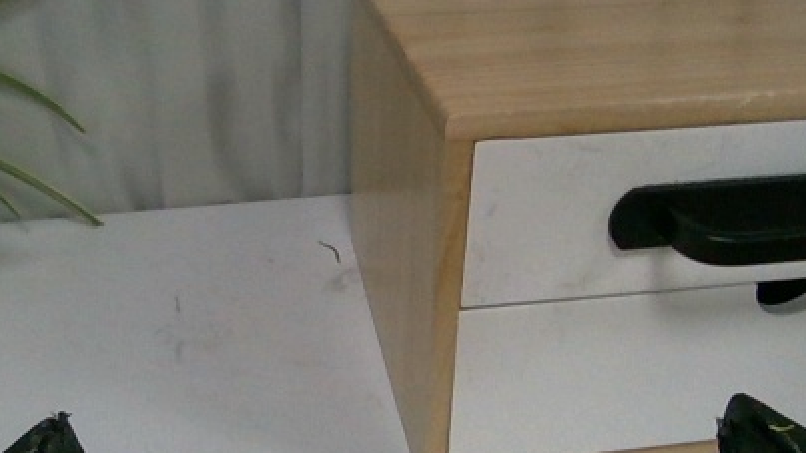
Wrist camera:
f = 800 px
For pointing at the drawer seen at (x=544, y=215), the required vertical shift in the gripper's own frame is down.
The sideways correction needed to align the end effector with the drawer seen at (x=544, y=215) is 9.0 centimeters right.
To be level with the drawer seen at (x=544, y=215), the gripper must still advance 21.0 centimeters.
